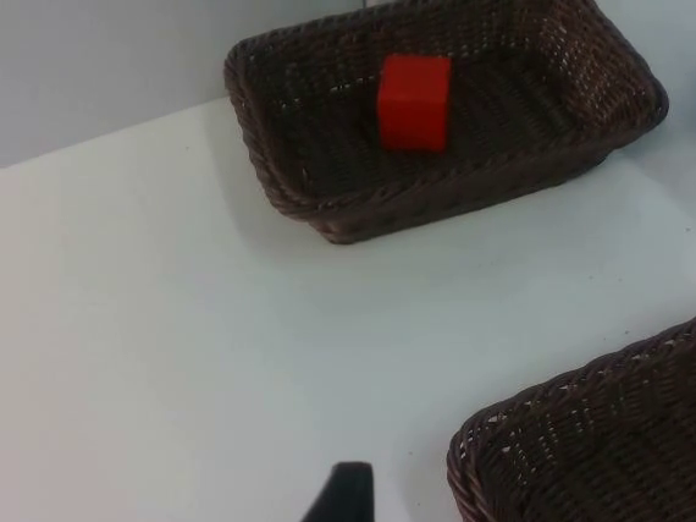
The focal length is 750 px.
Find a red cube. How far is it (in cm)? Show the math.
Location: (416, 82)
Edge pixels: (410, 150), (415, 57)
Size in pixels = sqrt((415 - 410)**2 + (150 - 57)**2) = 93 px
Actual size ~ 6.7 cm
Distance from the camera = focal length * actual size / size in pixels = 750 * 6.7 / 93 = 54.0 cm
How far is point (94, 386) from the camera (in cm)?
49.4
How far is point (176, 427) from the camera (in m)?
0.477
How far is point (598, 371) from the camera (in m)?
0.421
